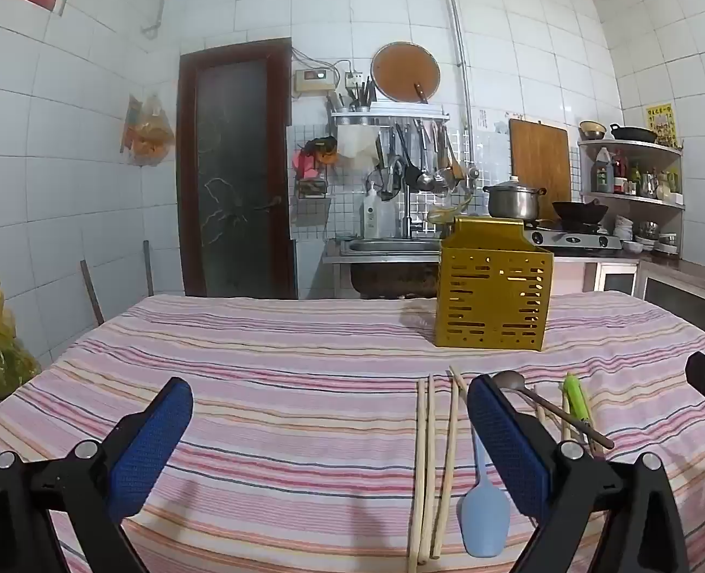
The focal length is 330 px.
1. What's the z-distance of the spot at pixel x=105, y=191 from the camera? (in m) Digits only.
1.26
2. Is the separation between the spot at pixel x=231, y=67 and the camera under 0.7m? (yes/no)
no
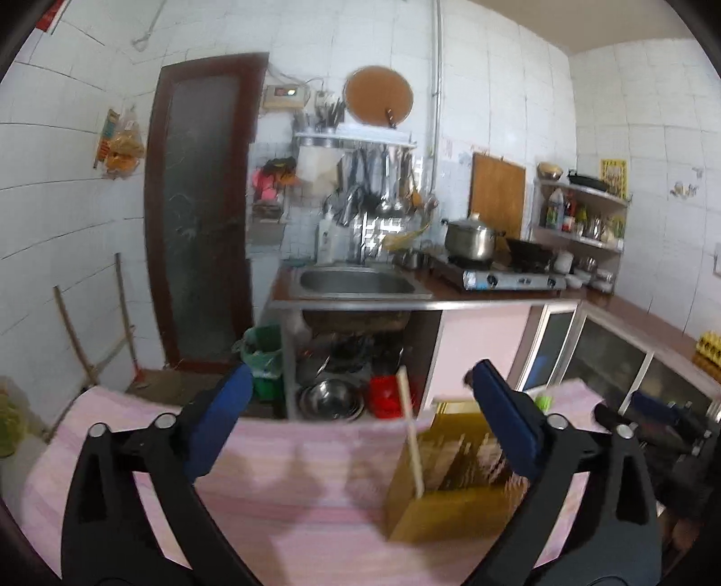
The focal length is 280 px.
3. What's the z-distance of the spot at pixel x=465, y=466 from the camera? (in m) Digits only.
0.25
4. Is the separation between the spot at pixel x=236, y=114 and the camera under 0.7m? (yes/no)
no
